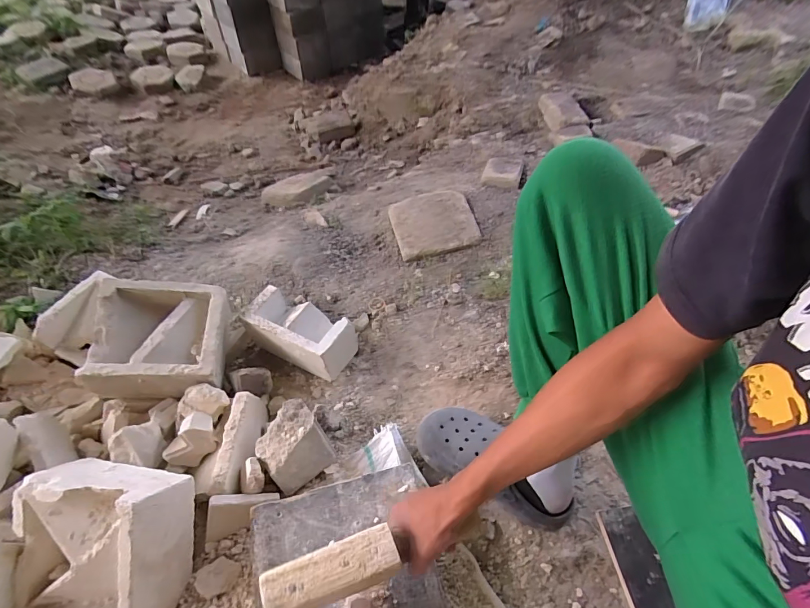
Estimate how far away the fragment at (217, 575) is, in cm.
57.2
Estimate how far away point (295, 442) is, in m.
0.616
